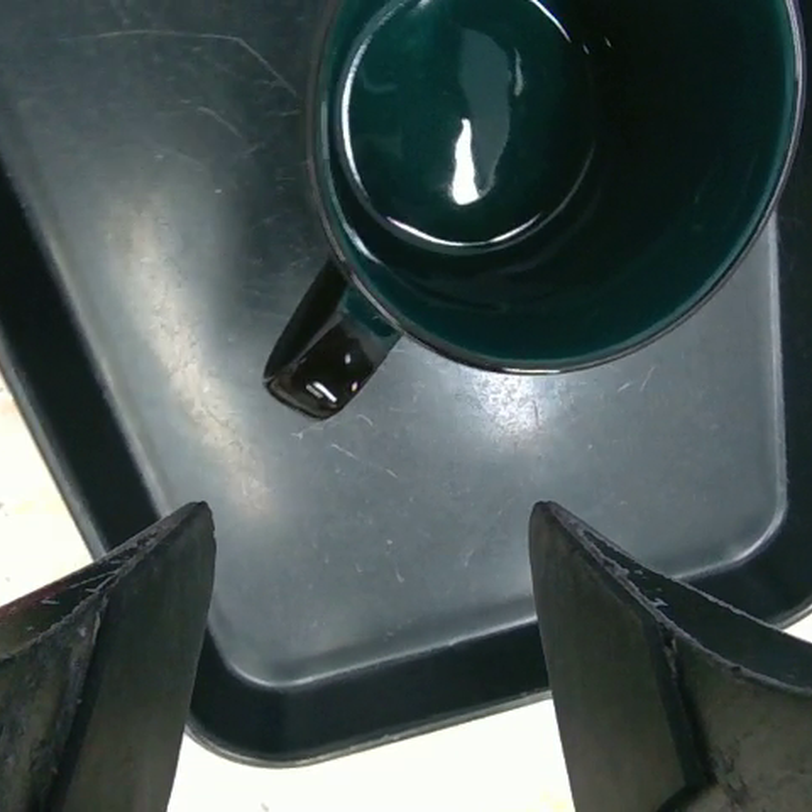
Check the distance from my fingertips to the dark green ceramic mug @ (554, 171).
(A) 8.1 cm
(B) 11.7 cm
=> B
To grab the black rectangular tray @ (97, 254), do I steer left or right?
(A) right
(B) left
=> B
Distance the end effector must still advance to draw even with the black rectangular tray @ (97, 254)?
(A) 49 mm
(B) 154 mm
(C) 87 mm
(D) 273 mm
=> C
